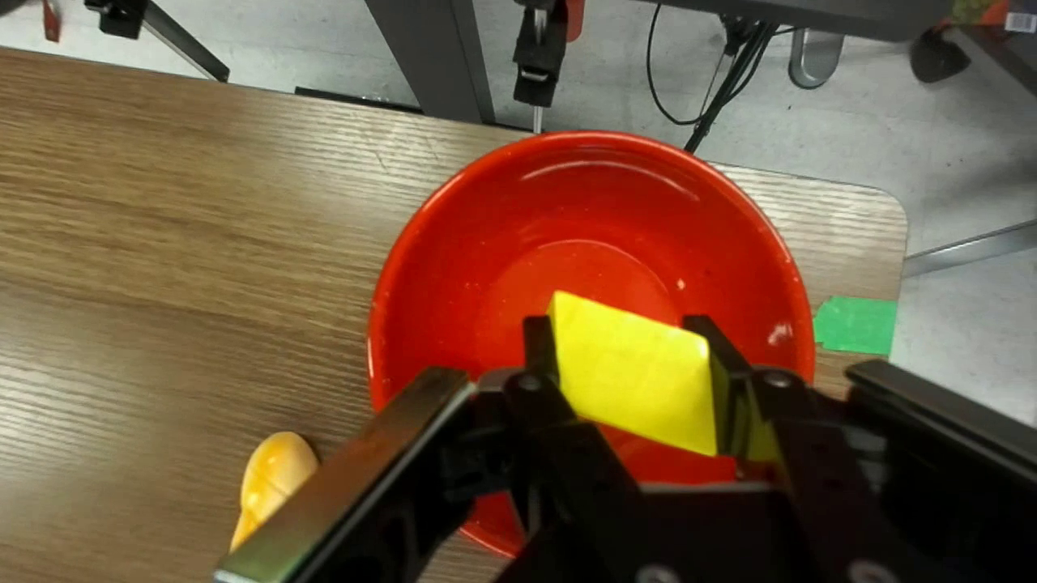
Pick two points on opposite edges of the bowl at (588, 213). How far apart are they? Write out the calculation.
Physical size ≈ 14.9 cm
Opposite edges: (380, 277), (786, 249)
Size in the image = √((786 - 380)² + (277 - 249)²) = 407 px
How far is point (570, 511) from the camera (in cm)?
8.7
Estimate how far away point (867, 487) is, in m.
0.086
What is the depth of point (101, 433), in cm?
28.2
